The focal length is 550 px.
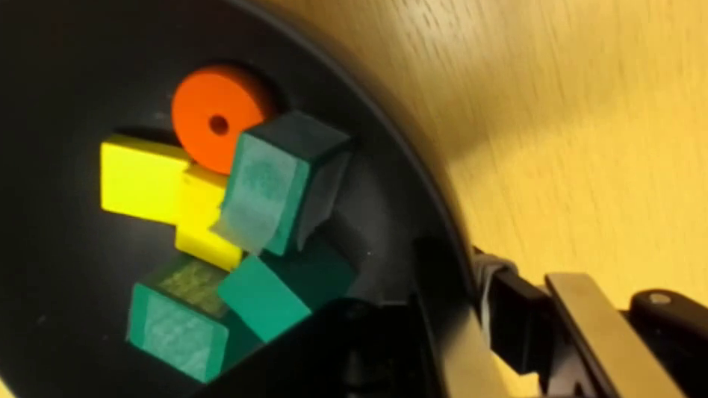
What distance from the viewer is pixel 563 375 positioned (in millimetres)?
102

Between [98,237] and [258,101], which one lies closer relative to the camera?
[258,101]

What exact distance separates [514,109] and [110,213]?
154 mm

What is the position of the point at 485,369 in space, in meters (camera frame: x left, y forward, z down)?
(-0.022, 0.093, 0.029)

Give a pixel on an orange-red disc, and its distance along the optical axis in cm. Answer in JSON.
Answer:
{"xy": [211, 119], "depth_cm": 16.7}

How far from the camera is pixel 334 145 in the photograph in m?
0.156

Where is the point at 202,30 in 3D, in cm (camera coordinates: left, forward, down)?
(4.2, 15.2, -4.7)

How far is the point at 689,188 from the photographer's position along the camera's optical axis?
23.0 cm

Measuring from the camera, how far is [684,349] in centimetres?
11.0

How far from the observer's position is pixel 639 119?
0.214 m

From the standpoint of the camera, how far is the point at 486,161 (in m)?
0.218

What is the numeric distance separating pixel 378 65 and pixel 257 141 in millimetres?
72

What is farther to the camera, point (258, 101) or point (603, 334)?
point (258, 101)

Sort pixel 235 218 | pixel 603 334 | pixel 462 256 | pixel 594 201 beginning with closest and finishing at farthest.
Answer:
1. pixel 603 334
2. pixel 462 256
3. pixel 235 218
4. pixel 594 201

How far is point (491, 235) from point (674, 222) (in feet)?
0.261

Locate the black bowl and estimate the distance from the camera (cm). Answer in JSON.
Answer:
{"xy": [21, 98], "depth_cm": 16.0}

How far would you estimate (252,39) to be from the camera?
0.503ft

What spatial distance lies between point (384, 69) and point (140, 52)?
0.083 metres

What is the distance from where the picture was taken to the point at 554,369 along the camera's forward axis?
106mm
